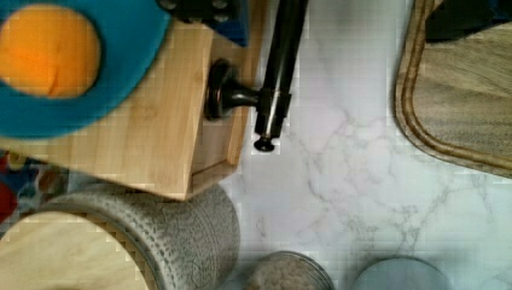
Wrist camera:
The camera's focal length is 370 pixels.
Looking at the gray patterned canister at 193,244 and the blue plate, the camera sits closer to the blue plate.
